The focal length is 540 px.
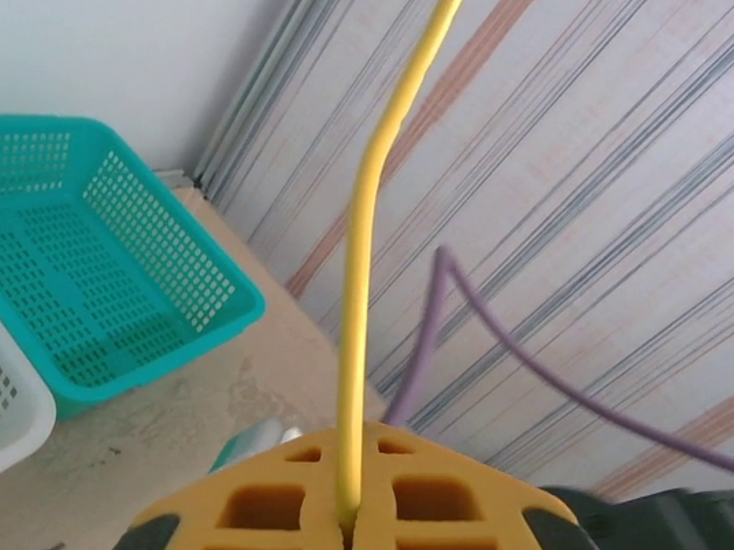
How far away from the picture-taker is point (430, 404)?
835 millimetres

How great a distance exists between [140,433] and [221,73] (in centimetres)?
58.7

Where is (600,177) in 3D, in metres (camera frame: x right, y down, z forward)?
(0.284, -0.120, 0.657)

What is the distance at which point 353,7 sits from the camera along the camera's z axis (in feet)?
2.45

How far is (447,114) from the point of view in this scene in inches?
28.49

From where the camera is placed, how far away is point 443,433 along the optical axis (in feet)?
2.75

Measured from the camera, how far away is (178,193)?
0.86 metres

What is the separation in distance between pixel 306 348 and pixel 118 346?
0.27 metres

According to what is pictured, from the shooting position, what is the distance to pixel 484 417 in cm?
80.0

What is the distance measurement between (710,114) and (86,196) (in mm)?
759

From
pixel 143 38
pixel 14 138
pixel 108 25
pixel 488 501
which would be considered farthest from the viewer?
pixel 143 38

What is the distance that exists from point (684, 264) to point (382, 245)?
1.281ft

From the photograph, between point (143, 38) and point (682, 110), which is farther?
point (143, 38)

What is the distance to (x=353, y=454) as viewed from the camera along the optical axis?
6.9cm

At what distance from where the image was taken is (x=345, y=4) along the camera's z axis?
750 millimetres

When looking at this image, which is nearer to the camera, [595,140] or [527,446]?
[595,140]

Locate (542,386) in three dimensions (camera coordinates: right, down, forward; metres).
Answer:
(0.240, 0.152, 0.749)
